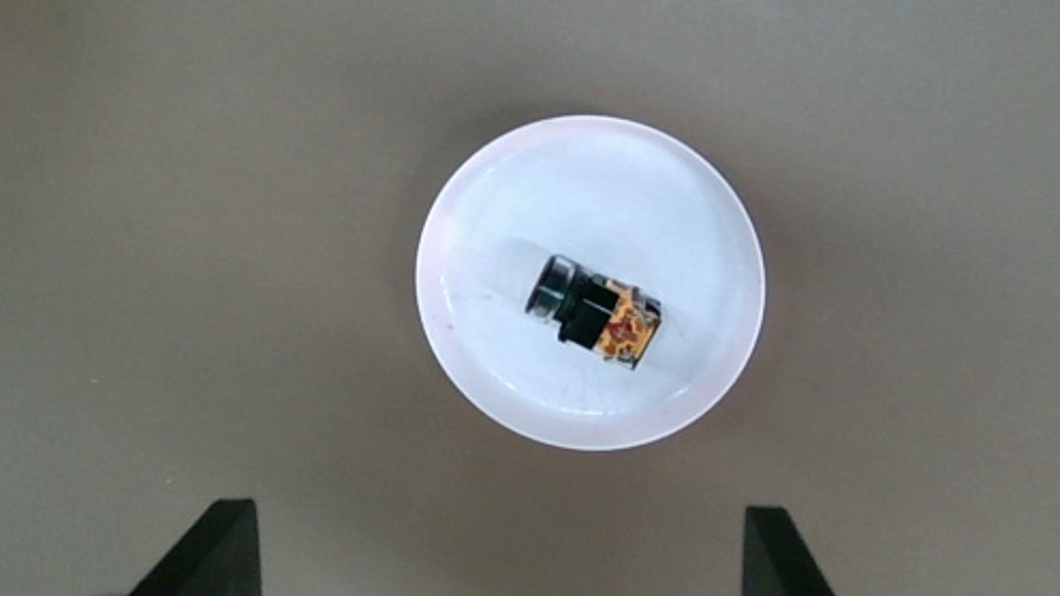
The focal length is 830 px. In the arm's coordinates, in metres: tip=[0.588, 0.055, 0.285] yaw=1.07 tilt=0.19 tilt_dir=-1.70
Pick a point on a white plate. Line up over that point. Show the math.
White plate: at (612, 195)
Where the gripper would land: (630, 241)
Gap right in the image ≈ -0.009 m
Gap up in the image ≈ 0.025 m
Image right, in the arm's axes = (cos(yaw), sin(yaw)) = (cos(1.07), sin(1.07)) = (0.480, 0.877)
Image up, in the arm's axes = (-sin(yaw), cos(yaw)) = (-0.877, 0.480)
Move = gap right × image right + gap up × image up = -0.009 × (0.480, 0.877) + 0.025 × (-0.877, 0.480) = (-0.026, 0.004) m
Target = tip + move = (0.588, 0.055) + (-0.026, 0.004) = (0.562, 0.059) m
Distance to move = √((-0.026)² + 0.004²) = 0.026 m
Lined up before the move (within 0.02 m)? 0.026 ≥ 0.02, so no
